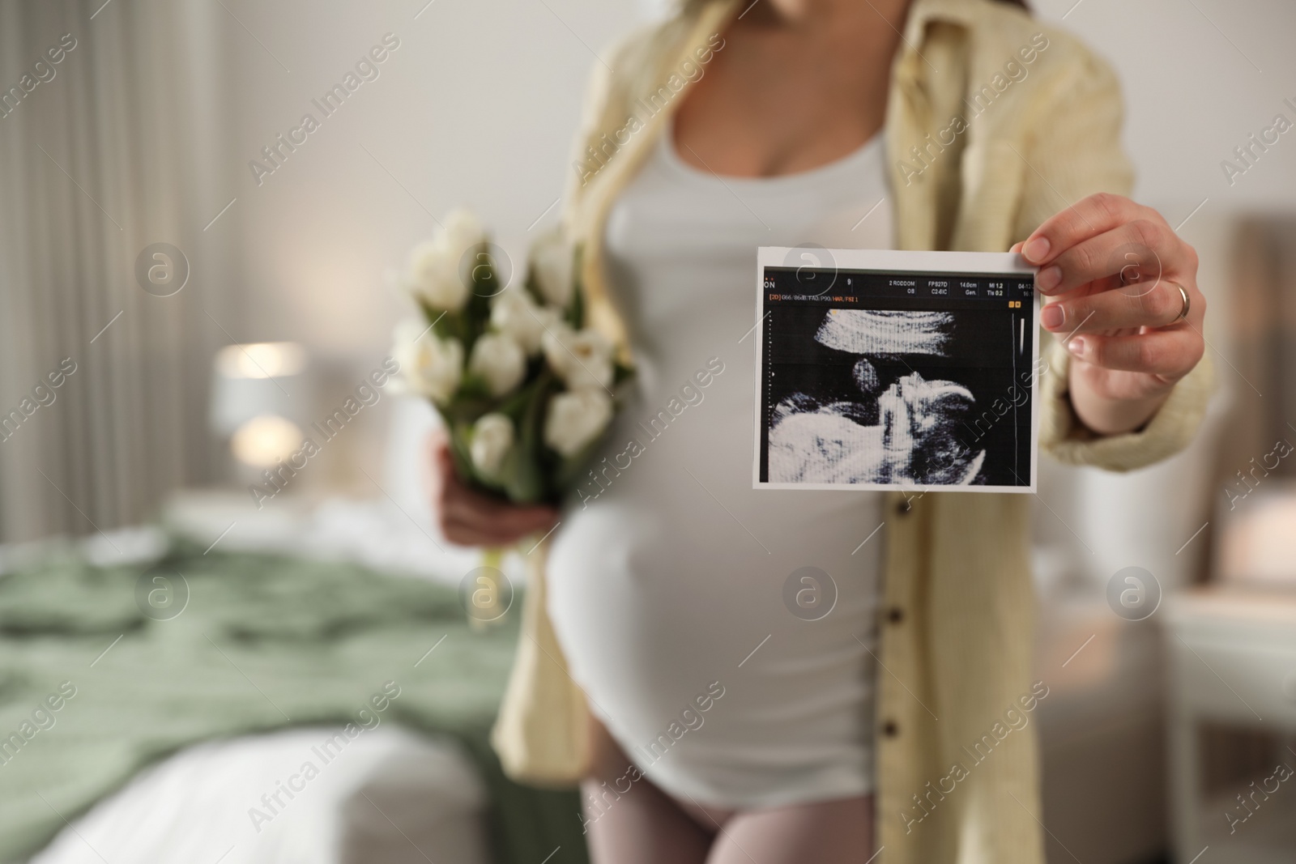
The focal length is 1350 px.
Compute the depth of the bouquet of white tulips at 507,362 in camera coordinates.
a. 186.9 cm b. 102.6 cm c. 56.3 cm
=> b. 102.6 cm
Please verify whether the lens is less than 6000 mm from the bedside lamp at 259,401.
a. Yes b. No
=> a. Yes
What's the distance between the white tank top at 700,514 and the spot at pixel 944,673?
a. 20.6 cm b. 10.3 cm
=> a. 20.6 cm
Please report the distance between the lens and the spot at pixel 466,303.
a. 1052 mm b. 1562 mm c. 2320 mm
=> a. 1052 mm
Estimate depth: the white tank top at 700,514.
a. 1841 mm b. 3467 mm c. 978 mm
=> c. 978 mm
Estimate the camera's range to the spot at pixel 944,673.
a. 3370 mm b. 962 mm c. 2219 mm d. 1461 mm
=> b. 962 mm
